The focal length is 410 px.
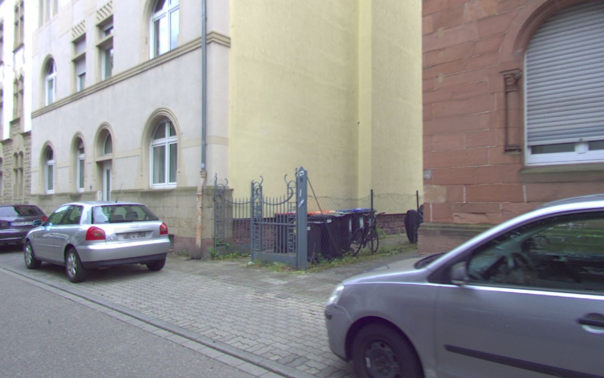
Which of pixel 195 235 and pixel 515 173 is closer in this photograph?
pixel 515 173

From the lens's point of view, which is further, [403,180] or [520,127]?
[403,180]

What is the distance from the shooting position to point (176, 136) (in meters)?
11.6

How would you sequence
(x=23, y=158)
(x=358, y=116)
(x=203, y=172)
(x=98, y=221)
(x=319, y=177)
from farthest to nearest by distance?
(x=23, y=158) → (x=358, y=116) → (x=319, y=177) → (x=203, y=172) → (x=98, y=221)

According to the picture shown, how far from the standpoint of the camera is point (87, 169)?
653 inches

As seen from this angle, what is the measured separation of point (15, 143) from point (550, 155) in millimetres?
23788

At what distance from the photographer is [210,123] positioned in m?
10.1

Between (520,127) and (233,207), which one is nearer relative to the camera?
(520,127)

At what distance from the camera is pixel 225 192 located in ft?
33.4

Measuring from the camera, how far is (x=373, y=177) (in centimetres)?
1420

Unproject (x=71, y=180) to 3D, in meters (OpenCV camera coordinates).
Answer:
(-8.85, -0.30, 16.08)

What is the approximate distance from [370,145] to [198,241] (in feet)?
22.8

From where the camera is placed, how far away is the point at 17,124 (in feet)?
68.2

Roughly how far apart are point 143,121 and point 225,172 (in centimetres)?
384

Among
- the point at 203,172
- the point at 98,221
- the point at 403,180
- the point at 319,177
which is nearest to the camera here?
the point at 98,221

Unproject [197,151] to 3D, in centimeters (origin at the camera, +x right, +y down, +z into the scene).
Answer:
(-261, -90, 1046)

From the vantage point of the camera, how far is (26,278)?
7715 millimetres

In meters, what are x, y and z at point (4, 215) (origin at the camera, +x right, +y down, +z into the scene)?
(-8.41, 0.73, 11.85)

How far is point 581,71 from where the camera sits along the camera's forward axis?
5206mm

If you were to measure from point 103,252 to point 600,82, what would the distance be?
7796 mm

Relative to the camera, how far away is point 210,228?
9.93 metres

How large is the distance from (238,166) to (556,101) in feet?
23.1

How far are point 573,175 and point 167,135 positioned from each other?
9997mm
